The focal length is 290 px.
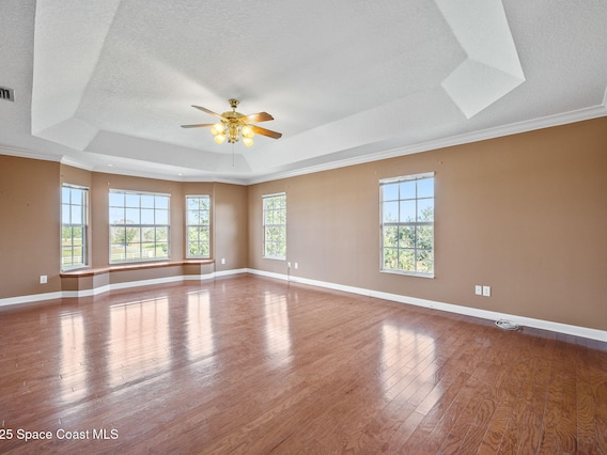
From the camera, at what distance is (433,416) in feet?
6.45

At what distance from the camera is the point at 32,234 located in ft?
17.1

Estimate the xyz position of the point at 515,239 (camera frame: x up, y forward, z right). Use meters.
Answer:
(-0.16, 3.70, 2.76)

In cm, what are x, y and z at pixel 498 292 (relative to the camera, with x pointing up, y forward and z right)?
(-87, 384, 263)

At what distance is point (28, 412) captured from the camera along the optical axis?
2125 millimetres

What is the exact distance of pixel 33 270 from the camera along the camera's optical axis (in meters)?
5.24

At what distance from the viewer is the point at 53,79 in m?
3.00

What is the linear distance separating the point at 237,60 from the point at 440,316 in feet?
13.3

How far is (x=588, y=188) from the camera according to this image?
10.5 feet

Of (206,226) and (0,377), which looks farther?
(206,226)

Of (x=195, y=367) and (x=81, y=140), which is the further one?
(x=81, y=140)

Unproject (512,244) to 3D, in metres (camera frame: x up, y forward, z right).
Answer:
(-0.22, 3.73, 2.74)

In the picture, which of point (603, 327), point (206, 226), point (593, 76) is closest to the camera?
point (593, 76)

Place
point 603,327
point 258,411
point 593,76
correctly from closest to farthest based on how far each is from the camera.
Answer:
point 258,411
point 593,76
point 603,327

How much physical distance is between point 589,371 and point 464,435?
5.56 feet

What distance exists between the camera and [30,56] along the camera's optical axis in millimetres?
2514

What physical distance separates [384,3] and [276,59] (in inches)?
41.8

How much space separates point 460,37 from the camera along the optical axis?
2.35 metres

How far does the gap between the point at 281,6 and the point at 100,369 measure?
133 inches

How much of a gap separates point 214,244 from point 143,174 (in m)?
2.27

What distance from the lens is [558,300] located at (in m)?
3.38

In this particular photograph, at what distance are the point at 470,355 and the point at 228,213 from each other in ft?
21.1

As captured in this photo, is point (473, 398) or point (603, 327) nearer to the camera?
point (473, 398)
